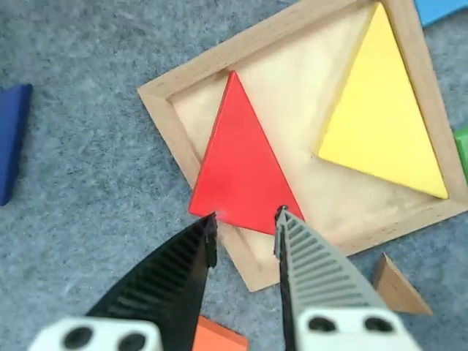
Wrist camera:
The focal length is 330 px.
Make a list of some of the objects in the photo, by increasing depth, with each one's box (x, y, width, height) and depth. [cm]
wooden tray: [138, 0, 330, 291], 15.2 cm
yellow triangle block: [318, 3, 130, 196], 15.3 cm
green block: [453, 126, 15, 56], 15.4 cm
wooden triangle block: [374, 253, 59, 62], 17.8 cm

